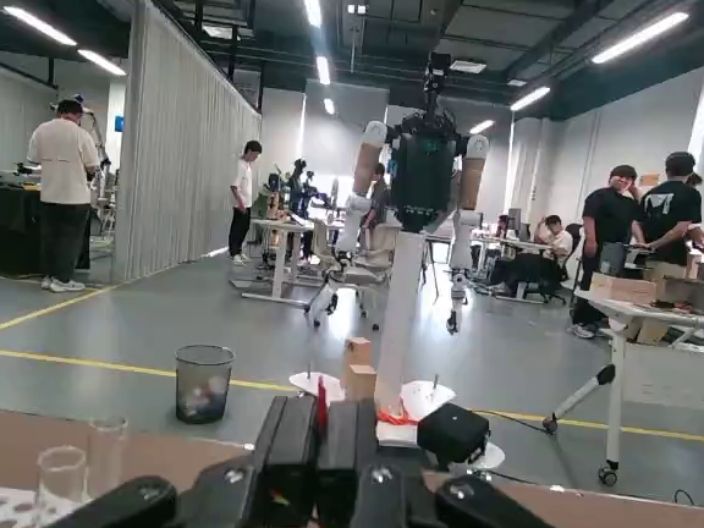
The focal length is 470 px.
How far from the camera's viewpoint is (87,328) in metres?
3.058

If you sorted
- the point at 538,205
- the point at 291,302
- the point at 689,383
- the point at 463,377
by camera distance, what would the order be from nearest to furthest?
1. the point at 689,383
2. the point at 463,377
3. the point at 291,302
4. the point at 538,205

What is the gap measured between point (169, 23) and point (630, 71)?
19.520 ft

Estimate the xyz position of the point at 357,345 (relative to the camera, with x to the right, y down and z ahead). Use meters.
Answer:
(0.026, 0.381, 2.212)

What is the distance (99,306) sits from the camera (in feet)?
11.848

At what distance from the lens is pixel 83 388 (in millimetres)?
2206

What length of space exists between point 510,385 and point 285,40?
6267 millimetres

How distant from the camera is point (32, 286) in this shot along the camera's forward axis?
388.5 centimetres

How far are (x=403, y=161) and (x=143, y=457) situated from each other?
5.337ft

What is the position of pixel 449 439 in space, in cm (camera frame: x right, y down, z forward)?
(35.9, 65.0, 173.1)

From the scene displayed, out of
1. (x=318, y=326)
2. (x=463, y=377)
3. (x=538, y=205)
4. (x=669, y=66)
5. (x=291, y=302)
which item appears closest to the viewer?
(x=463, y=377)

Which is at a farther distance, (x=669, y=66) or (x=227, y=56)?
(x=227, y=56)

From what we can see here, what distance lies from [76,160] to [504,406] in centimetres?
366.1

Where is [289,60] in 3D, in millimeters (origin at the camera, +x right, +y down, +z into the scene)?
(-944, -3055, 7137)

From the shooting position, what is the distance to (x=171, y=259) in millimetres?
5481

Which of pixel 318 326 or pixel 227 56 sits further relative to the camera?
pixel 227 56

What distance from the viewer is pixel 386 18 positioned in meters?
6.477

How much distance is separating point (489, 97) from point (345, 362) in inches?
240.84

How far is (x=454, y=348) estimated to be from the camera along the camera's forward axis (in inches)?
146.08

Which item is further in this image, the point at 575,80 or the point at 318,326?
the point at 575,80

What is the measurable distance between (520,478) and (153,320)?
8.642 ft

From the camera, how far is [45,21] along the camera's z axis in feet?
20.474

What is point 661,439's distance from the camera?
2496 millimetres
